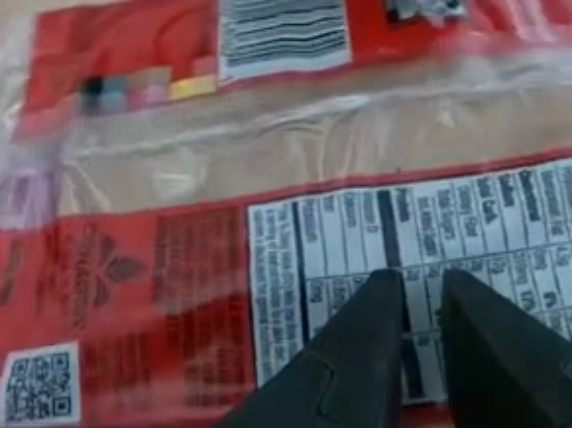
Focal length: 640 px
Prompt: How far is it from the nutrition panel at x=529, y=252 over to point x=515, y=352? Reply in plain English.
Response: The segment joining the nutrition panel at x=529, y=252 and point x=515, y=352 has a length of 4.4 cm.

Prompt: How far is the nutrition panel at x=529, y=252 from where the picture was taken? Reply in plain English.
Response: The nutrition panel at x=529, y=252 is at a depth of 11.1 cm.

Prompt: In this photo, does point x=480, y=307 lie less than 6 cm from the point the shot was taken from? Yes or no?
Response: no

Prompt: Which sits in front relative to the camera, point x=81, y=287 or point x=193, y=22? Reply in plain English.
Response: Of the two, point x=81, y=287 and point x=193, y=22, the one nearest the camera is point x=81, y=287.

